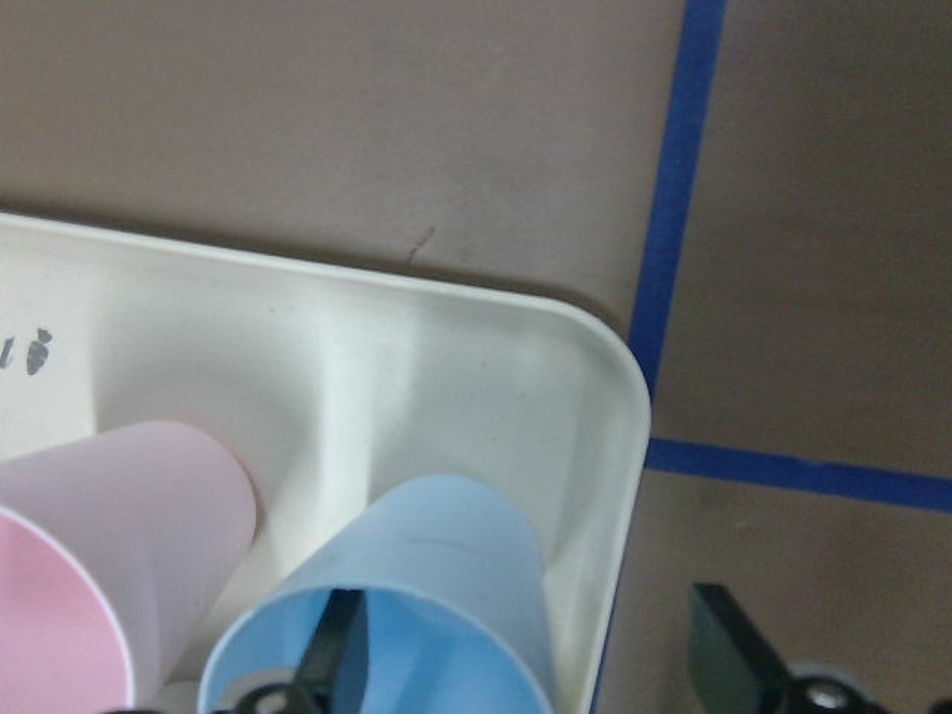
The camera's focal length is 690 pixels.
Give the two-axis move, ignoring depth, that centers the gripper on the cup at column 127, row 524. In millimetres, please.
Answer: Move 93 millimetres left and 20 millimetres up.
